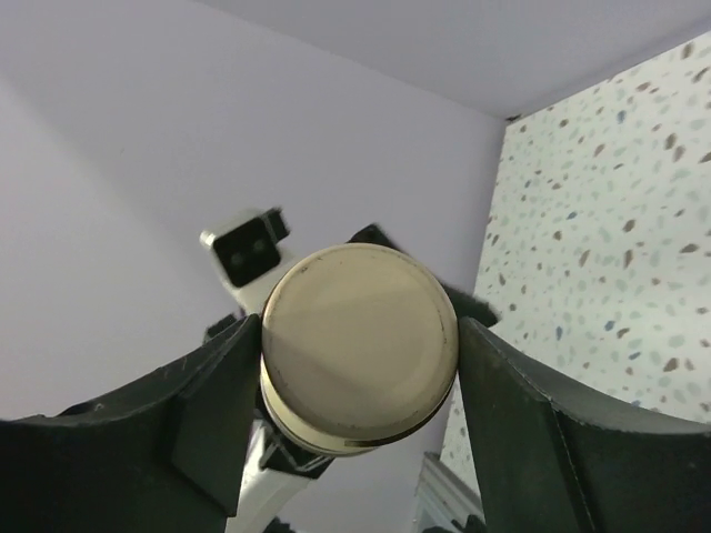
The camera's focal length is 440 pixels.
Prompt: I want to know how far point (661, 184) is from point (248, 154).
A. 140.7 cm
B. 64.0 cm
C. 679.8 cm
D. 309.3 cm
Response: B

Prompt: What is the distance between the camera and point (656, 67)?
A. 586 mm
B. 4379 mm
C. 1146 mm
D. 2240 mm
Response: A

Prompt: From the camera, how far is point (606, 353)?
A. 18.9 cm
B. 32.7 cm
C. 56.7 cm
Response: C

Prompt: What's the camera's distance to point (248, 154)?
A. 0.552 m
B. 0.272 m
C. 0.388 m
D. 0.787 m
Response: D

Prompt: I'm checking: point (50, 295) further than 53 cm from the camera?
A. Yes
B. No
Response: A

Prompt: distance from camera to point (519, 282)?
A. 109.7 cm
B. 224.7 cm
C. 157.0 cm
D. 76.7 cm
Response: D

